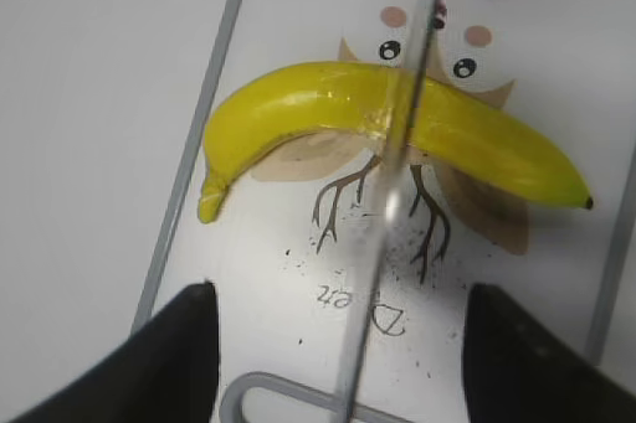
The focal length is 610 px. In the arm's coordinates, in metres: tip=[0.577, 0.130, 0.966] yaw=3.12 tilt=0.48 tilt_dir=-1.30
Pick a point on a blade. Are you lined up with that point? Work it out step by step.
Blade: pixel (388, 200)
Spot straight below the gripper: (390, 270)
Error right in the picture: about -0.002 m
Error up in the picture: about 0.035 m
Picture right, in the arm's axes = (cos(yaw), sin(yaw)) = (cos(3.12), sin(3.12)) = (-1.000, 0.022)
Picture up, in the arm's axes = (-sin(yaw), cos(yaw)) = (-0.022, -1.000)
Move = error right * picture right + error up * picture up = -0.002 * (-1.000, 0.022) + 0.035 * (-0.022, -1.000) = (0.001, -0.035) m
New position = tip + move = (0.577, 0.130) + (0.001, -0.035) = (0.578, 0.095) m
Distance to move = sqrt(0.001^2 + (-0.035)^2) = 0.035 m
Lined up (within 0.02 m)? 0.035 >= 0.02, so no
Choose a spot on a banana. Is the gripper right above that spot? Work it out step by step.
Banana: pixel (301, 106)
Spot straight below the gripper: (390, 270)
Error right in the picture: about -0.040 m
Error up in the picture: about 0.076 m
Picture right, in the arm's axes = (cos(yaw), sin(yaw)) = (cos(3.12), sin(3.12)) = (-1.000, 0.022)
Picture up, in the arm's axes = (-sin(yaw), cos(yaw)) = (-0.022, -1.000)
Move = error right * picture right + error up * picture up = -0.040 * (-1.000, 0.022) + 0.076 * (-0.022, -1.000) = (0.038, -0.077) m
New position = tip + move = (0.577, 0.130) + (0.038, -0.077) = (0.615, 0.053) m
Distance to move = sqrt(0.038^2 + (-0.077)^2) = 0.086 m
Lined up (within 0.02 m)? 0.086 >= 0.02, so no
